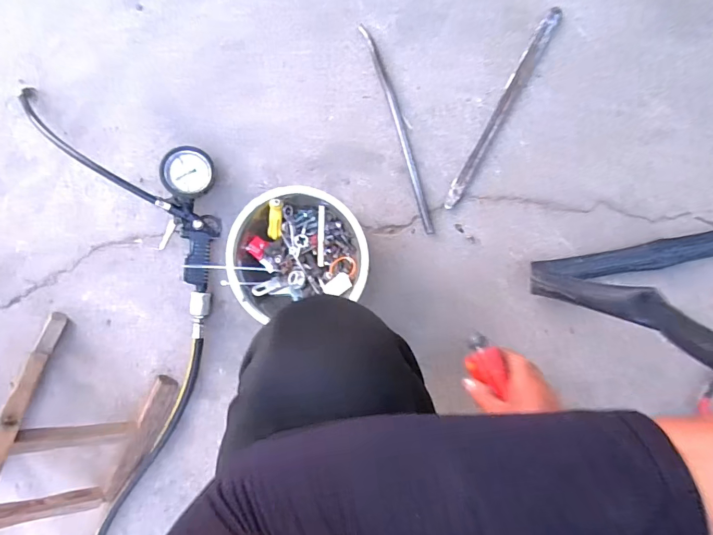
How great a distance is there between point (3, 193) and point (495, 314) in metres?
0.813

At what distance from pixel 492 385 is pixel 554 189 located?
0.271 meters

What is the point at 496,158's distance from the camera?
55.4 centimetres

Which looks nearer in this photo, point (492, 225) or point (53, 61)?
point (492, 225)

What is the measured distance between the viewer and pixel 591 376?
0.551 metres

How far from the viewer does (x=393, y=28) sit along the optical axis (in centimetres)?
56.7

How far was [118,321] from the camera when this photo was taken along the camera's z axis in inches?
25.80

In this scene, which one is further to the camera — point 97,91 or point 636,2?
point 97,91

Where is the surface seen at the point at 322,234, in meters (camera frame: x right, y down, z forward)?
(-0.046, -0.046, 0.566)

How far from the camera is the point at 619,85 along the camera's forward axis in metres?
0.527

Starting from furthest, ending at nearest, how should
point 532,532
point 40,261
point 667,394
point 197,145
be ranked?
point 40,261 → point 197,145 → point 667,394 → point 532,532

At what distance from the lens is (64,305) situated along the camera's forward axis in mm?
670

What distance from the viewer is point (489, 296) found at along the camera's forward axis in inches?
22.34

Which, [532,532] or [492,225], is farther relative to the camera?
[492,225]

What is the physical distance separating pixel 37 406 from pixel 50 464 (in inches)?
4.01

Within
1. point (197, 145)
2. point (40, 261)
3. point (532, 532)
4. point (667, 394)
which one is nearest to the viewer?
point (532, 532)

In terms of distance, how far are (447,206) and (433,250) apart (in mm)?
63

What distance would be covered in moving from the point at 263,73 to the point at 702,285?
65.4 cm

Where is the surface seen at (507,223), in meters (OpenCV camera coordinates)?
(0.207, -0.060, 0.561)

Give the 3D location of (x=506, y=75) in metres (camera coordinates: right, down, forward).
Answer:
(0.198, -0.253, 0.542)

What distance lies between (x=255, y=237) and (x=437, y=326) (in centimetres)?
28.7

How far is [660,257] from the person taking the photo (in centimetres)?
51.2

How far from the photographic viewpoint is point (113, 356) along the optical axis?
65.9 centimetres
